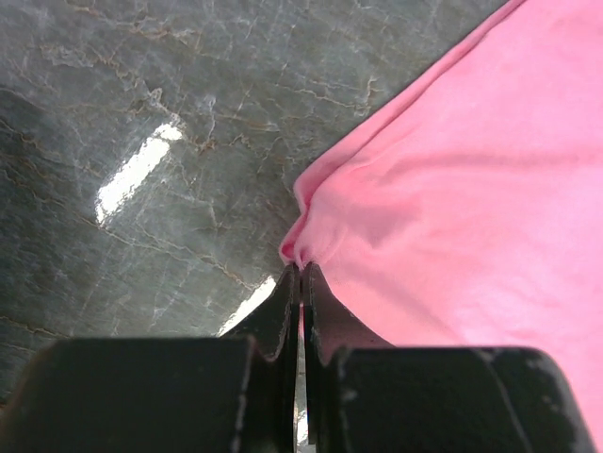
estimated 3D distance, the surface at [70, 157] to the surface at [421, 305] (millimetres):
212
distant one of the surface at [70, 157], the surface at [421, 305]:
surface at [421, 305]
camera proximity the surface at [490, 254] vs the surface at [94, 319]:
surface at [94, 319]
